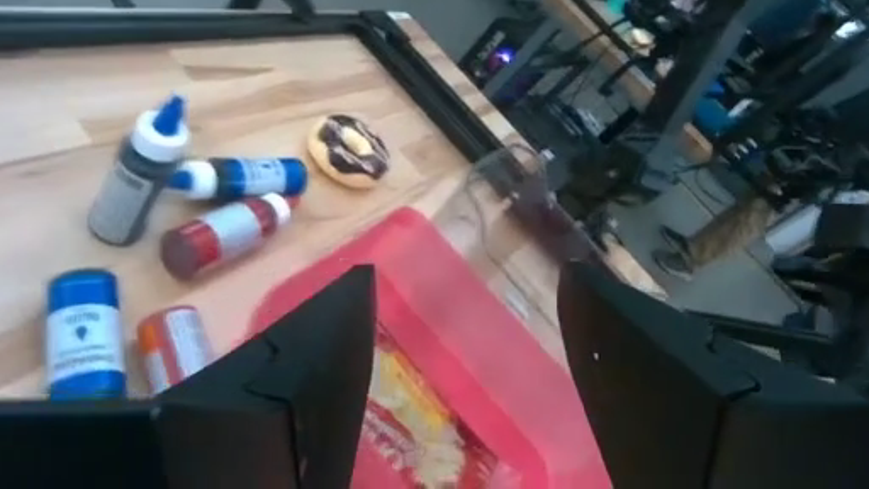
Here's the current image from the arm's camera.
you're the gripper. is the donut at (347,148) less than 810 mm from your fingertips?
(A) No
(B) Yes
(B) Yes

